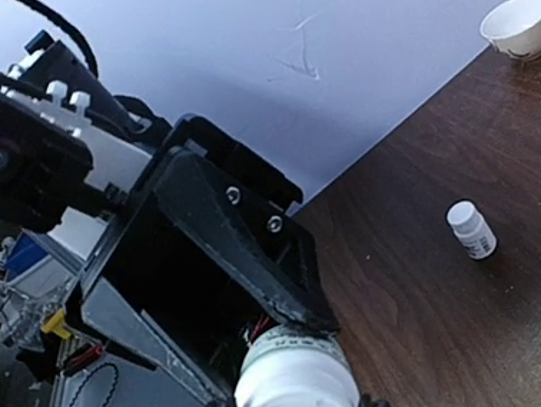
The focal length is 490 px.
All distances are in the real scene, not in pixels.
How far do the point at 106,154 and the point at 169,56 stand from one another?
0.54 meters

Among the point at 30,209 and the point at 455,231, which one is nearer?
the point at 30,209

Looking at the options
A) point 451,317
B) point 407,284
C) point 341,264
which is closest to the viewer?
point 451,317

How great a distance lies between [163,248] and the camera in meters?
0.18

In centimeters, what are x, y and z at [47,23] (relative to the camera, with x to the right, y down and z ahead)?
(-33.4, -25.9, 63.5)

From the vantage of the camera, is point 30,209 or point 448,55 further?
point 448,55

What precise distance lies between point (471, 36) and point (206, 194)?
2.526 feet

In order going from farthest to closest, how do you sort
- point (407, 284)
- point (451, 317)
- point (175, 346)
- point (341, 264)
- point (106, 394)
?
point (106, 394)
point (341, 264)
point (407, 284)
point (451, 317)
point (175, 346)

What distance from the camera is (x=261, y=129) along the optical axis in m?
0.77

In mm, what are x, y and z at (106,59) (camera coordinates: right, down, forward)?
(-248, -211, 678)

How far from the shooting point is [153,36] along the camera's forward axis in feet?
2.23

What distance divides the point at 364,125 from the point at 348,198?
0.533ft

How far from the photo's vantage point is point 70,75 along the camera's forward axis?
0.22 metres

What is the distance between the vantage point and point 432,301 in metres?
0.47

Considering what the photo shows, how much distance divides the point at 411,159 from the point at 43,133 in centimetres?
58.3

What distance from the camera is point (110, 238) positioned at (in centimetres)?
17.8

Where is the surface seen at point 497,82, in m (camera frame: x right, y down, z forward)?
(0.329, -0.171, 0.635)

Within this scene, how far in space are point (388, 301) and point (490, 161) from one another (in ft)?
0.69

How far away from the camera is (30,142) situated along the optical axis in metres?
0.14

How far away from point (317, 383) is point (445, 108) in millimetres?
668

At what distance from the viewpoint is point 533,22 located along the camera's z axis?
1.975 ft

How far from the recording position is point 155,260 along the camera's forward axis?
0.18 metres

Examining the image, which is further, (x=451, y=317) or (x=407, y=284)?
(x=407, y=284)
